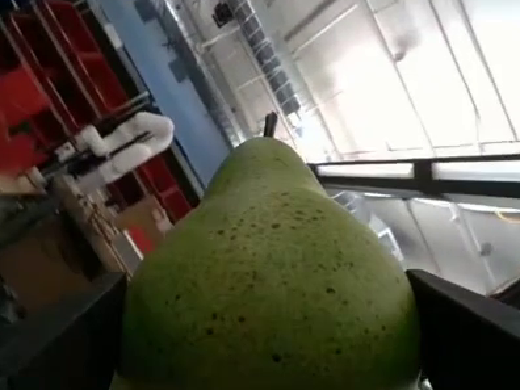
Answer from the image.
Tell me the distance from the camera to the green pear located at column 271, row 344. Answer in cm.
8.0
